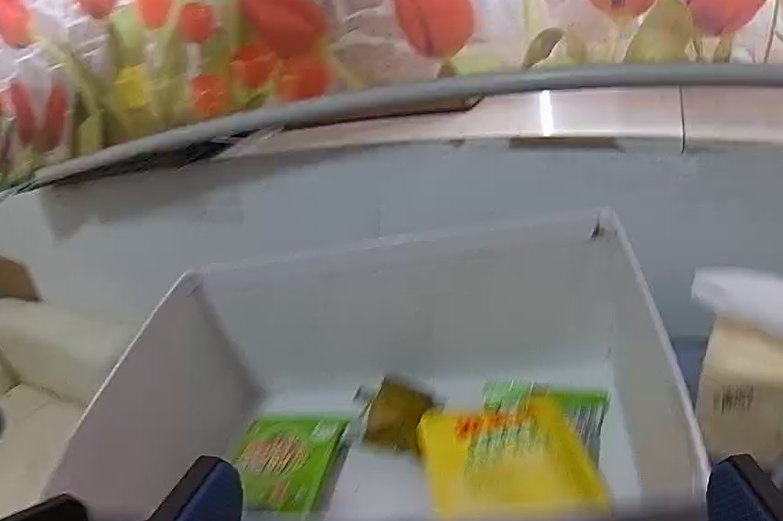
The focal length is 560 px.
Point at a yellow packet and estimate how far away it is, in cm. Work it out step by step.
Position in the image: (491, 462)
Opposite edges: (426, 473), (585, 448)
Span in pixels = sqrt((585 - 426)**2 + (473 - 448)**2) = 161 px
Real span ~ 8.7 cm
Distance = focal length * real span / span in pixels = 560 * 8.7 / 161 = 30.3 cm
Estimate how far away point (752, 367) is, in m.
0.263
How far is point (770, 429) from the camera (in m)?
0.273
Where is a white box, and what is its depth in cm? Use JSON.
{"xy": [532, 301], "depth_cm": 35.8}
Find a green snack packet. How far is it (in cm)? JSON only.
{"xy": [284, 458], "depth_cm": 33.9}
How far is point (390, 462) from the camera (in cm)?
34.0
